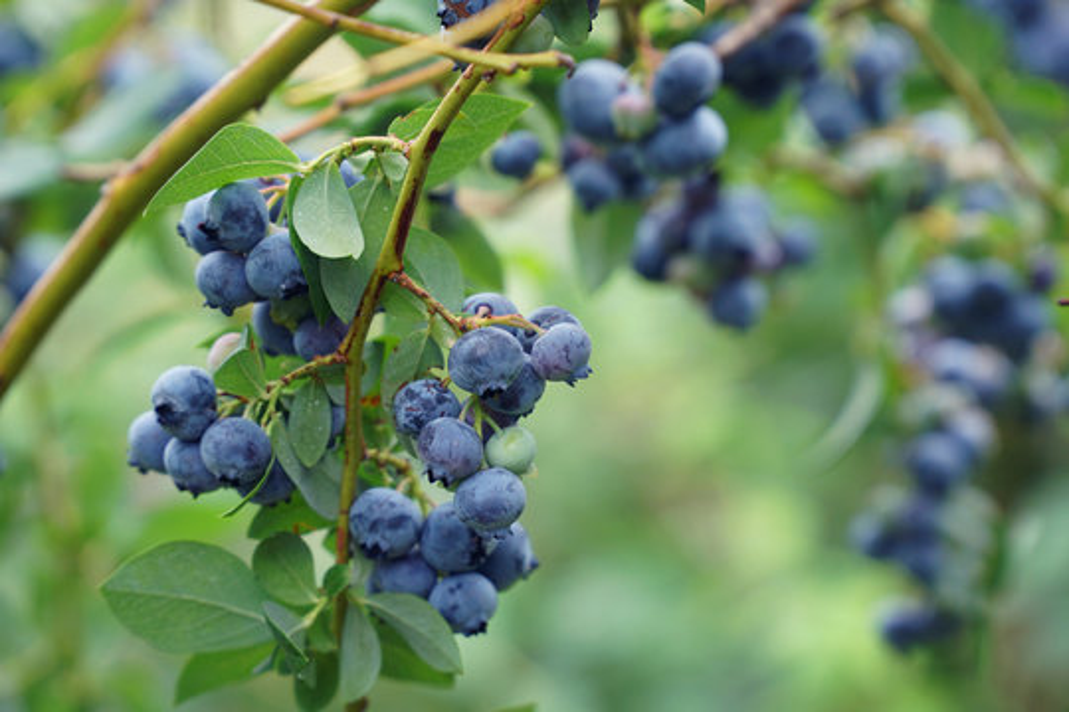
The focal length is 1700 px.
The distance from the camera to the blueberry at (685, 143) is 0.31 meters.
